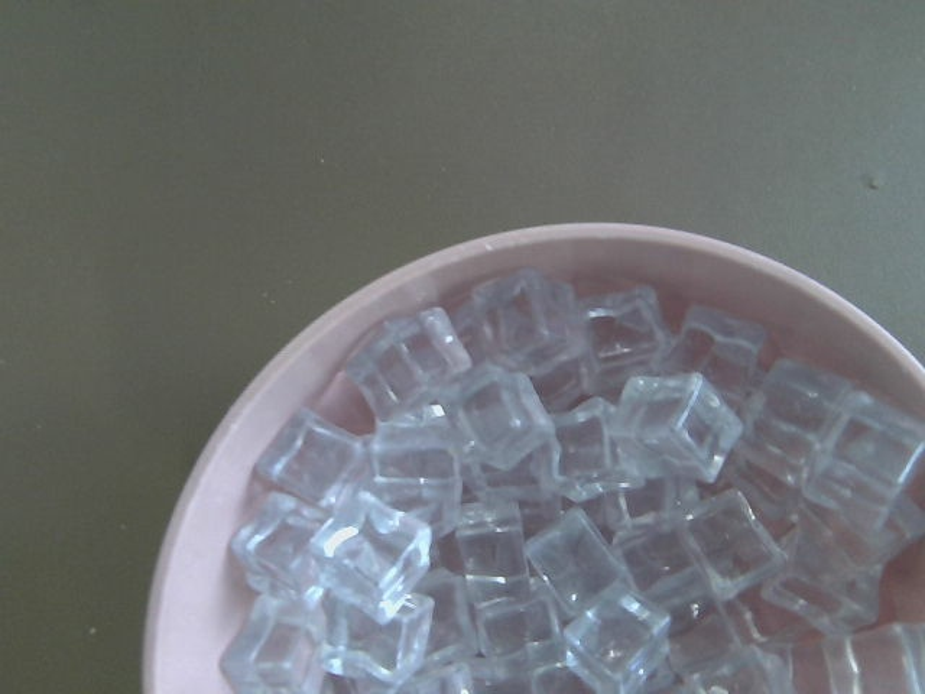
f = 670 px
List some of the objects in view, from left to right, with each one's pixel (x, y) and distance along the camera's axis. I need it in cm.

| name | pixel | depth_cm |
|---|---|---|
| pink bowl | [198, 600] | 16.8 |
| clear plastic ice cube | [273, 554] | 17.8 |
| clear plastic ice cube | [276, 651] | 17.7 |
| clear plastic ice cube | [311, 459] | 18.0 |
| clear plastic ice cube | [354, 645] | 18.4 |
| clear plastic ice cube | [370, 553] | 18.3 |
| clear plastic ice cube | [405, 360] | 17.8 |
| clear plastic ice cube | [416, 473] | 18.7 |
| clear plastic ice cube | [453, 633] | 19.5 |
| clear plastic ice cube | [489, 537] | 19.6 |
| clear plastic ice cube | [499, 420] | 18.5 |
| clear plastic ice cube | [525, 632] | 19.4 |
| clear plastic ice cube | [571, 555] | 19.4 |
| clear plastic ice cube | [590, 461] | 18.8 |
| clear plastic ice cube | [613, 645] | 19.0 |
| clear plastic ice cube | [626, 333] | 18.2 |
| clear plastic ice cube | [680, 424] | 17.6 |
| clear plastic ice cube | [724, 347] | 18.0 |
| clear plastic ice cube | [786, 420] | 17.6 |
| clear plastic ice cube | [873, 450] | 16.7 |

